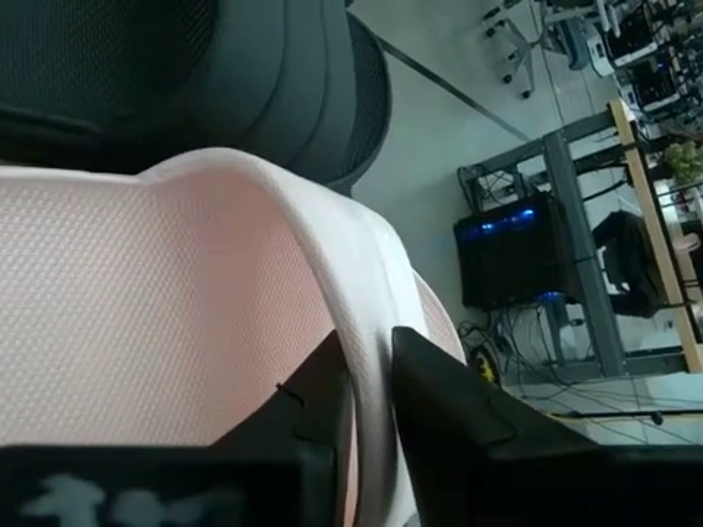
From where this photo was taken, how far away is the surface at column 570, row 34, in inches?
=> 143.3in from the camera.
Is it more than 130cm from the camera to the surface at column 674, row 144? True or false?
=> true
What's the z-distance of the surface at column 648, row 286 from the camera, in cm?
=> The depth is 241.2cm.
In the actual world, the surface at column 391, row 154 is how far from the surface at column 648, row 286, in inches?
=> 56.7in
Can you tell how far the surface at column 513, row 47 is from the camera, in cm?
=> Depth: 395.7cm.
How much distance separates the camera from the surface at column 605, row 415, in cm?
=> The depth is 254.0cm.
